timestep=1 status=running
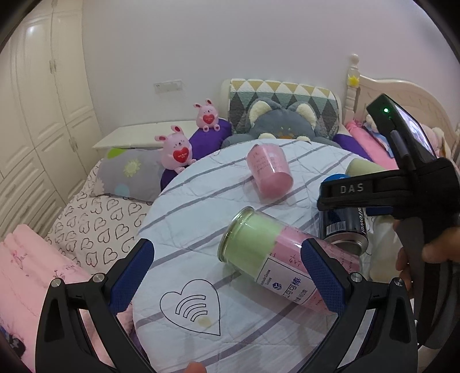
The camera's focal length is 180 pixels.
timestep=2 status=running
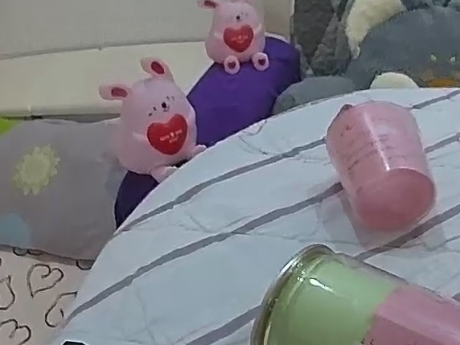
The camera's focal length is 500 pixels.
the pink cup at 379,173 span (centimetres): 8.7
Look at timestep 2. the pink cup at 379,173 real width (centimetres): 5.7
